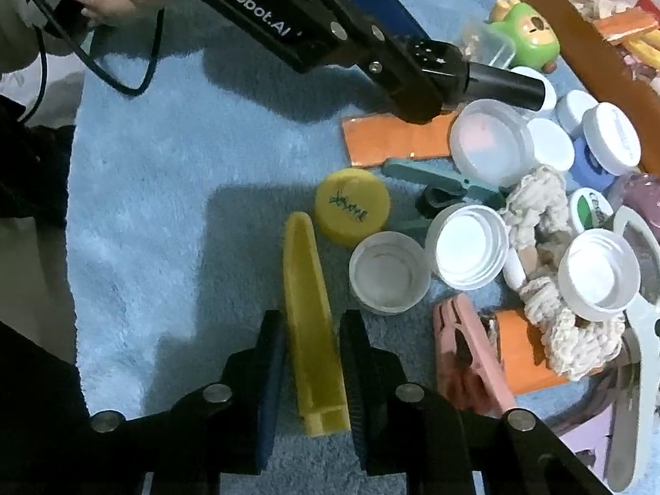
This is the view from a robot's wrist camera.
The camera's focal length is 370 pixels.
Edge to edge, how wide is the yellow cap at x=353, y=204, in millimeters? About 30 millimeters, judging by the image.
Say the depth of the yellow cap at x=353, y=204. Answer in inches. Close to 5.4 inches.
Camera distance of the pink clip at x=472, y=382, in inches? Around 4.1 inches.
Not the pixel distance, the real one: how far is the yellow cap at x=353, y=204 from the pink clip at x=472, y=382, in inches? About 3.0 inches.
